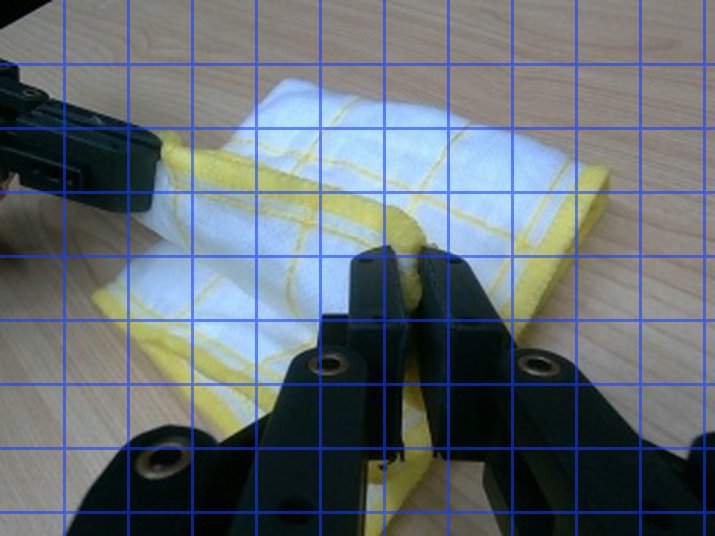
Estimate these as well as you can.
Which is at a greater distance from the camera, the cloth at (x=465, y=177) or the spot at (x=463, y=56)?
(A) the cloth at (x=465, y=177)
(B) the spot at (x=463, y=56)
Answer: (B)
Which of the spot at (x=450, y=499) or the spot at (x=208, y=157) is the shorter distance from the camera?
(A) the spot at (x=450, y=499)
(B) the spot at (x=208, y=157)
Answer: (A)
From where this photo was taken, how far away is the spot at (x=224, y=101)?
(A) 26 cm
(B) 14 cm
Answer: (A)
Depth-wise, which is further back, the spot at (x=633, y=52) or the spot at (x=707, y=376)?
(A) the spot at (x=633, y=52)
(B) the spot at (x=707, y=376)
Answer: (A)
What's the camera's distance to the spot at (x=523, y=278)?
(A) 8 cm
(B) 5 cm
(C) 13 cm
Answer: (C)
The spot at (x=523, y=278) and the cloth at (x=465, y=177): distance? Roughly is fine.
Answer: 4 cm.
